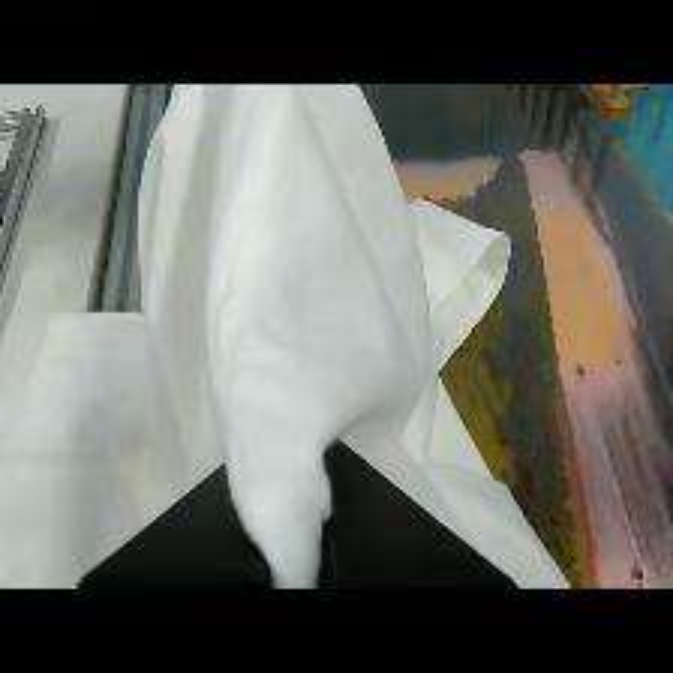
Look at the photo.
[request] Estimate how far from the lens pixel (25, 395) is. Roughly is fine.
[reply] It's roughly 0.48 meters from the lens.
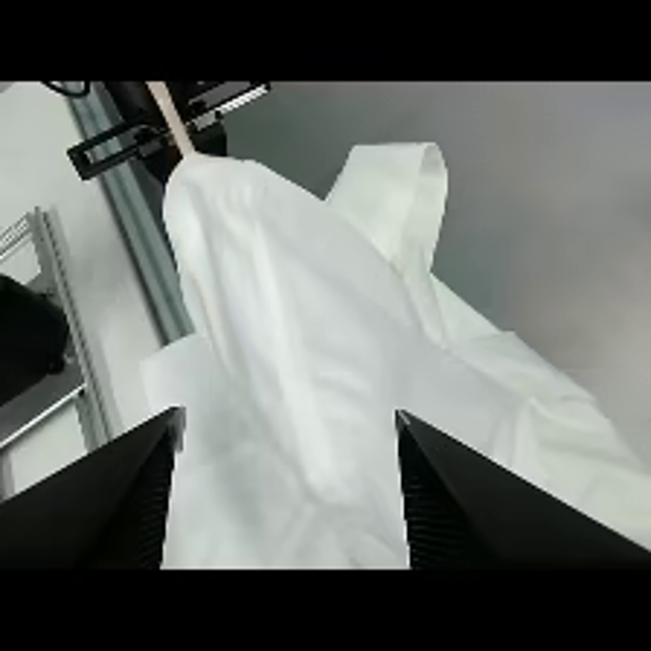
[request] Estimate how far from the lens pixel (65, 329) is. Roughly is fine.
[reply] It's roughly 0.70 meters from the lens.
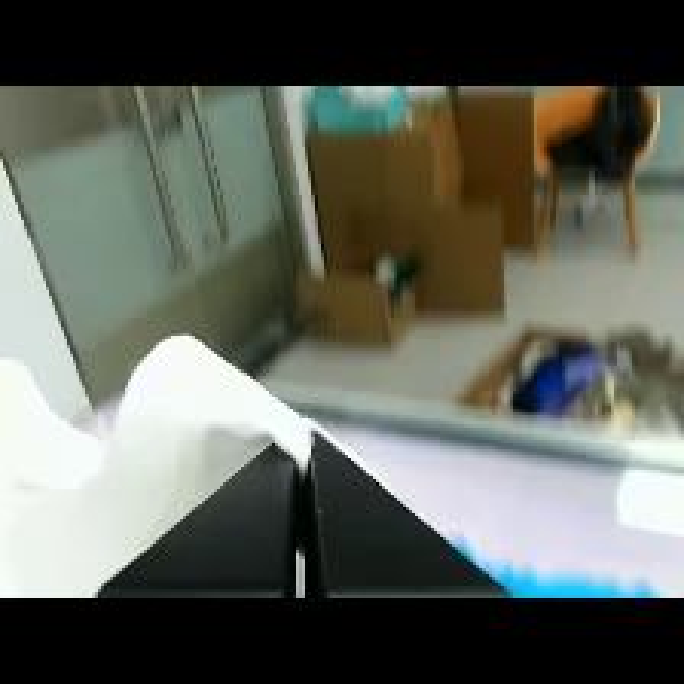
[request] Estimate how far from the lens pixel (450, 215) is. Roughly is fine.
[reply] It's roughly 2.77 meters from the lens.
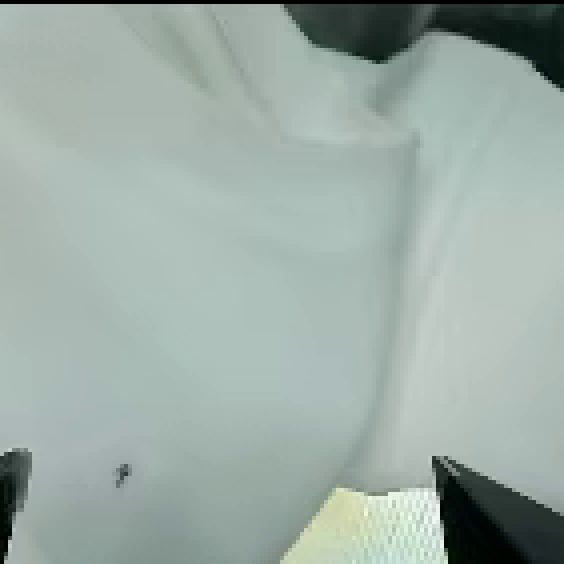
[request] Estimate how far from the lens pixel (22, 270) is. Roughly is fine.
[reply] It's roughly 0.25 meters from the lens.
